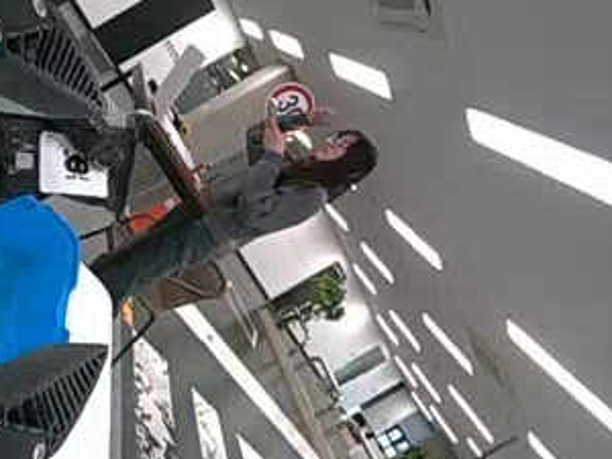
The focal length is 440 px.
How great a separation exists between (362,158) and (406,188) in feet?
11.465

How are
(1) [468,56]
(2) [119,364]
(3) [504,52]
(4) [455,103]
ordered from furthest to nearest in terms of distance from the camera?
(4) [455,103] > (1) [468,56] > (3) [504,52] > (2) [119,364]

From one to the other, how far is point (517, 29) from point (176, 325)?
3207 mm

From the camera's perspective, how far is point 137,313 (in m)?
3.017

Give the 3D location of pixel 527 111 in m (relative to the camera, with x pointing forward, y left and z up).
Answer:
(2.830, -1.342, 0.726)

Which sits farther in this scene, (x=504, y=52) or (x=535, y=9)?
(x=504, y=52)

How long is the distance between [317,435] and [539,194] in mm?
4872

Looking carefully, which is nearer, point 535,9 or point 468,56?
point 535,9

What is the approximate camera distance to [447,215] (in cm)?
461.9

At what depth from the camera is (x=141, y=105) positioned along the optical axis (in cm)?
142.0

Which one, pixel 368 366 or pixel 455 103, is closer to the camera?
pixel 455 103

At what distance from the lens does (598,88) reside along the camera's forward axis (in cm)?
230.7

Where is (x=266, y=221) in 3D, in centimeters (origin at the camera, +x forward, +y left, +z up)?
(162.4, 15.1, 3.0)

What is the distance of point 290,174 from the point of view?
171.7cm

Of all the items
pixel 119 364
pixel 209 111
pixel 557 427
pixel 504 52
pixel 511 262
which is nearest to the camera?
pixel 119 364

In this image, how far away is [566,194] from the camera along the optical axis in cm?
297.0

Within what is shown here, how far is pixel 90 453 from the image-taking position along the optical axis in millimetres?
533

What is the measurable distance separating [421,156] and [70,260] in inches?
164.75

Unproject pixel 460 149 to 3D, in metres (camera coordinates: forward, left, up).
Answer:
(3.780, -1.256, 0.659)

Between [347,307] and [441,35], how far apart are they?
628.5cm

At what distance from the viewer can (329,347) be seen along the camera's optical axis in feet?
28.638

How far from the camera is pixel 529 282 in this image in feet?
12.798

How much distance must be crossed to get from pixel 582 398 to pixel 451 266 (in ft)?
5.678
